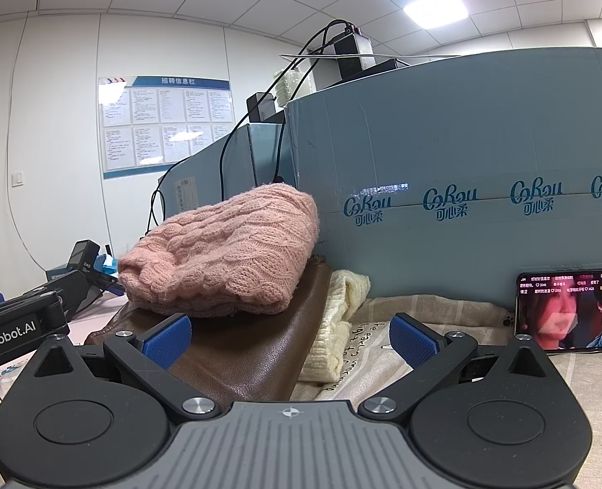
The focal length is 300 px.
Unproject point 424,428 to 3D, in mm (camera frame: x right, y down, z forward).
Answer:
(23, 34, 46)

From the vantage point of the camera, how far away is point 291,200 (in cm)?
28.9

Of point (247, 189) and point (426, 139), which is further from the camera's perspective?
point (247, 189)

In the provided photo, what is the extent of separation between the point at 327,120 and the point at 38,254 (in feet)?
6.664

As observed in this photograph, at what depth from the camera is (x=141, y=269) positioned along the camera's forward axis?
0.939 feet

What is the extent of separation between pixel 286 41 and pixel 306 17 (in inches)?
19.90

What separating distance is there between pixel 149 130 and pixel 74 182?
68.8cm

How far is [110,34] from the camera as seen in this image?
1.633m

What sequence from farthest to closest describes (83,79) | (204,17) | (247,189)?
(204,17)
(83,79)
(247,189)

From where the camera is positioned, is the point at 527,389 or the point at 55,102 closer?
the point at 527,389

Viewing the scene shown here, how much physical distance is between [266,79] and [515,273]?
301.7cm

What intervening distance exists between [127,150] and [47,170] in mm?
610

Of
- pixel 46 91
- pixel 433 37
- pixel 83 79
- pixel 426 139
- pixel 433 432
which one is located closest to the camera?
pixel 433 432

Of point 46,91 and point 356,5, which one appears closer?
point 46,91

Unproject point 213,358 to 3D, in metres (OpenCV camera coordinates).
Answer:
(-0.062, 0.082, 0.206)

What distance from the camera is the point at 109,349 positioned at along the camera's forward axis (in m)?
0.073

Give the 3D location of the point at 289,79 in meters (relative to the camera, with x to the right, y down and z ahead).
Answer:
(-0.015, -0.253, 0.429)

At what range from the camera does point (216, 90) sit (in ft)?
7.698

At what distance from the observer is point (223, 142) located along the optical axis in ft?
1.501

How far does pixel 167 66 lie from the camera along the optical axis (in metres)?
2.020

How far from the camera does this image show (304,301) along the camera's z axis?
0.242 meters

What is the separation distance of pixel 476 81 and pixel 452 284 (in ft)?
0.638

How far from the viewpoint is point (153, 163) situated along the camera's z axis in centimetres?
201.7
